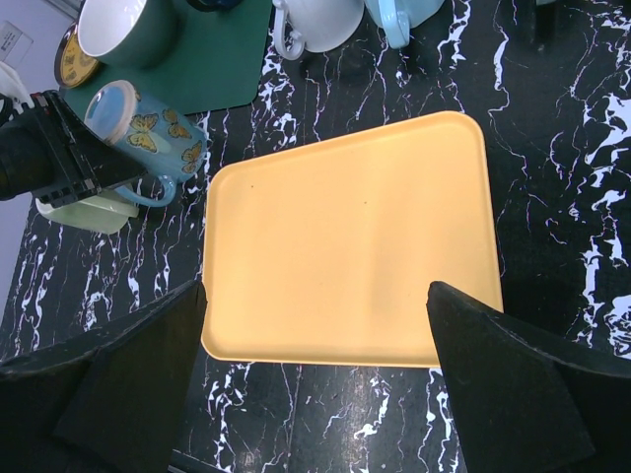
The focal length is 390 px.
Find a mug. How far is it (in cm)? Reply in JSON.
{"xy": [322, 24], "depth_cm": 40.7}
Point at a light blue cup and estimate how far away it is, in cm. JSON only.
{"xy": [125, 117], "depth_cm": 40.0}
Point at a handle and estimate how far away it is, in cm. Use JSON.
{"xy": [294, 51], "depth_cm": 43.4}
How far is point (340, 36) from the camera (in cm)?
42.3
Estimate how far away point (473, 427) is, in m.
0.104
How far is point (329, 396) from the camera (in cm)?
35.6
